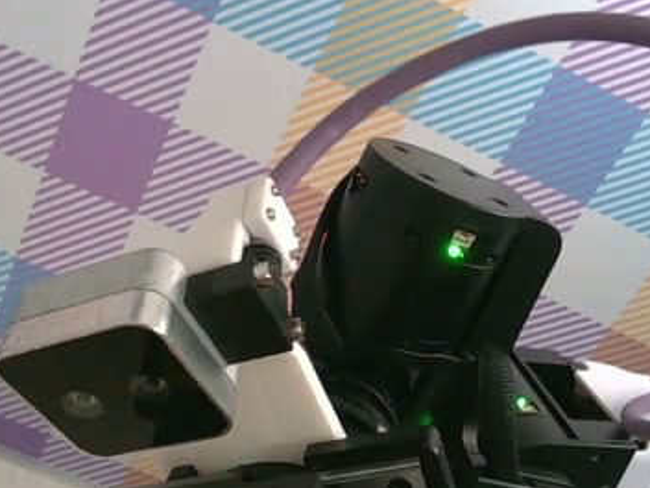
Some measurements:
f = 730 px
pixel (615, 213) depth from viewpoint:
654 mm
pixel (56, 318) observed depth:
152 mm
farther item, pixel (482, 298) vs pixel (272, 433):
Pixel (482, 298)
closer to camera (pixel (348, 420) vs pixel (311, 89)):
Pixel (348, 420)
camera-to-pixel (141, 91) distance:
607 mm
